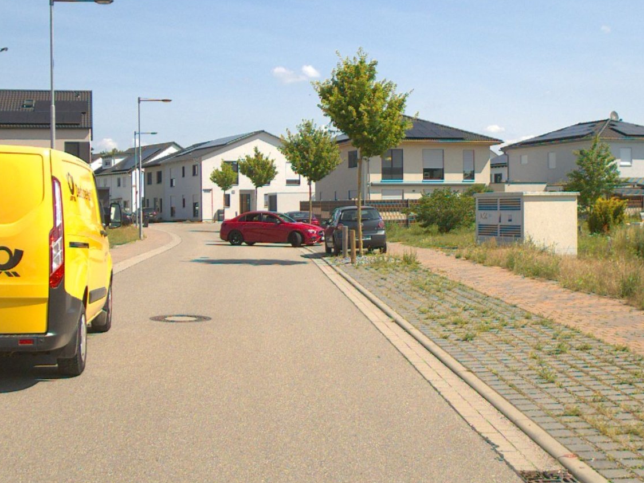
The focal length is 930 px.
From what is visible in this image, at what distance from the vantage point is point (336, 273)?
71.9 feet

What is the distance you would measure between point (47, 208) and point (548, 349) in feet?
17.6

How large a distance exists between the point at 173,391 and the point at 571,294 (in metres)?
8.93

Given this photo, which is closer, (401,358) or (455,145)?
(401,358)

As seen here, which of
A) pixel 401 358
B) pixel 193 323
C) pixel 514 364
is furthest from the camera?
pixel 193 323

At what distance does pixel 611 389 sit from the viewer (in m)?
7.82

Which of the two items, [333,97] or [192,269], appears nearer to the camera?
[192,269]

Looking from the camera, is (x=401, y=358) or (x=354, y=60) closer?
(x=401, y=358)

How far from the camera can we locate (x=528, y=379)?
332 inches

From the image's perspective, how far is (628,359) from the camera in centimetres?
920

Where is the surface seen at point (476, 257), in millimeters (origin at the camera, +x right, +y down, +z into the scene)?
(3956, 391, 23728)

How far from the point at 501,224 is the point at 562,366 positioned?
21.5 m

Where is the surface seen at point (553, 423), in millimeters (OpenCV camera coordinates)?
(1696, 1267, 6853)

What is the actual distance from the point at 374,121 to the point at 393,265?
4084 millimetres

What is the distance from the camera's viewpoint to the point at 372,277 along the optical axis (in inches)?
790

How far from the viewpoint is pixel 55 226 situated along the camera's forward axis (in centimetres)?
767

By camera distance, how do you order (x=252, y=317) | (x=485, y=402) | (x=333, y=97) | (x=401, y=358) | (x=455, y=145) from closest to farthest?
(x=485, y=402)
(x=401, y=358)
(x=252, y=317)
(x=333, y=97)
(x=455, y=145)

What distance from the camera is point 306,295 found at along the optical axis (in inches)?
645

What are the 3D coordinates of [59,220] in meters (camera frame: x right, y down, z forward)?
(-2.20, -0.16, 7.71)

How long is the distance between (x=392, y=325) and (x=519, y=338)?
84.0 inches

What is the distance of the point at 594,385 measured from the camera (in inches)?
316

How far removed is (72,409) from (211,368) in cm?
206

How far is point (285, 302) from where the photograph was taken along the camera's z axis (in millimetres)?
15181
